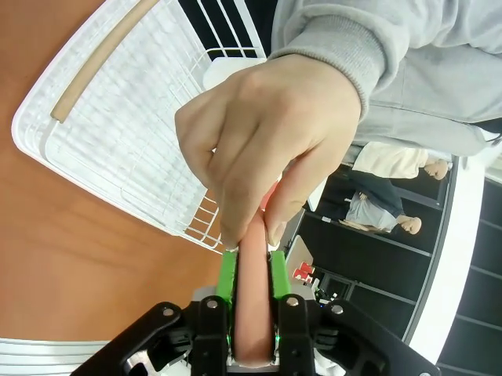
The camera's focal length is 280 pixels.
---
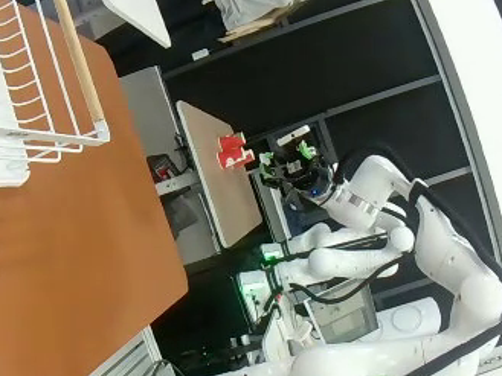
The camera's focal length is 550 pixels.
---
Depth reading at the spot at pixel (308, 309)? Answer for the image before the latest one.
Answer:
Around 112 millimetres
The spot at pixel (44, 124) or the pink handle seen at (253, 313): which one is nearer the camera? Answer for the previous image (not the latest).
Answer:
The pink handle seen at (253, 313)
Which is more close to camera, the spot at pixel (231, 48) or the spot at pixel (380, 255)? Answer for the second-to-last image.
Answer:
The spot at pixel (231, 48)
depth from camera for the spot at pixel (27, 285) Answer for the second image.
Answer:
Around 607 millimetres
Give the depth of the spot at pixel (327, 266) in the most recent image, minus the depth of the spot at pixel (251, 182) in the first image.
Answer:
1924 millimetres
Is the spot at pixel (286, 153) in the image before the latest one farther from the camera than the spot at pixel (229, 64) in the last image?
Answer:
No
